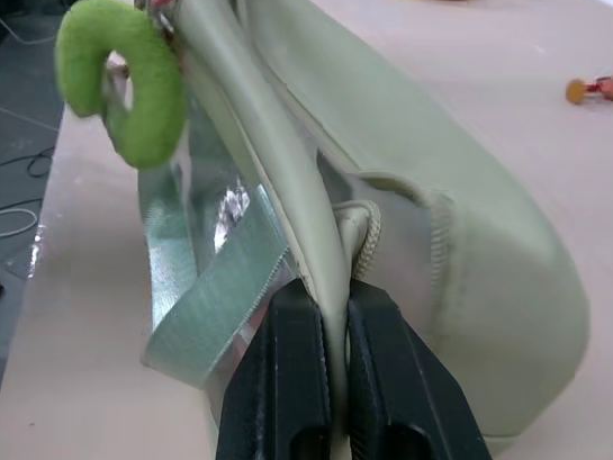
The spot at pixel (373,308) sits 7.9 centimetres from the camera.
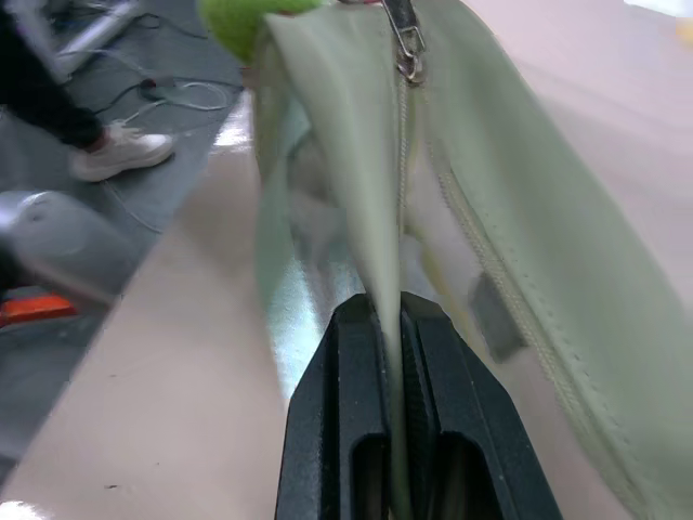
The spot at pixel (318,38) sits 10.5 centimetres from the camera.
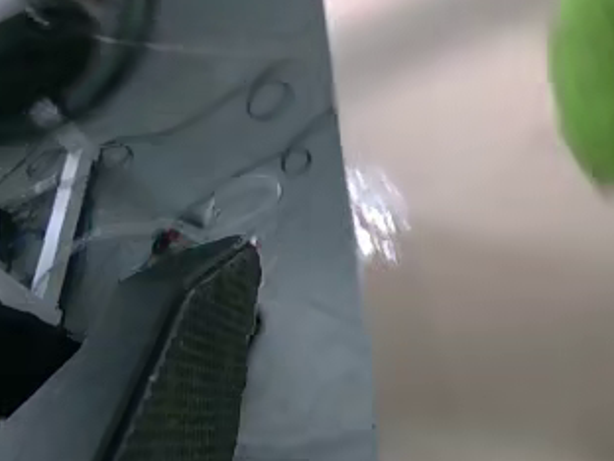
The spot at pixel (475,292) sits 28.2 centimetres from the camera.
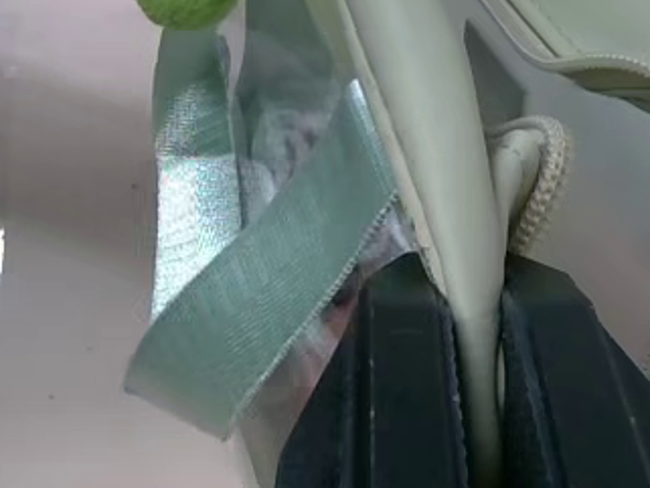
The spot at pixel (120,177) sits 31.2 centimetres from the camera.
